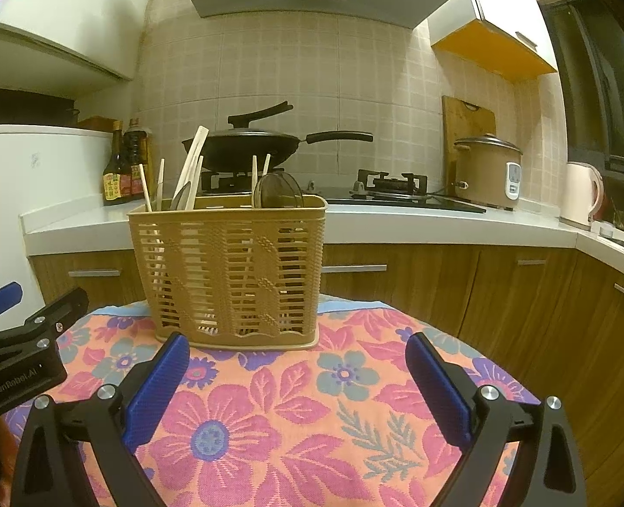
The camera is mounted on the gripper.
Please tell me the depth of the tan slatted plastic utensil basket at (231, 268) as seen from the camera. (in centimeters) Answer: 22.6 cm
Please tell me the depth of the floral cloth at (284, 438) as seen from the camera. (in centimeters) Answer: 16.0 cm
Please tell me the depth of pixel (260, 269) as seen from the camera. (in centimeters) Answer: 22.9 cm
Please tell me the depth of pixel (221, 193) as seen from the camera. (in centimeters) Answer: 59.8 cm
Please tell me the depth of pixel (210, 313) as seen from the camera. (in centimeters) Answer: 24.1 cm
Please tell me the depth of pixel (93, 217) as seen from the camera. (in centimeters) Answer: 43.0 cm
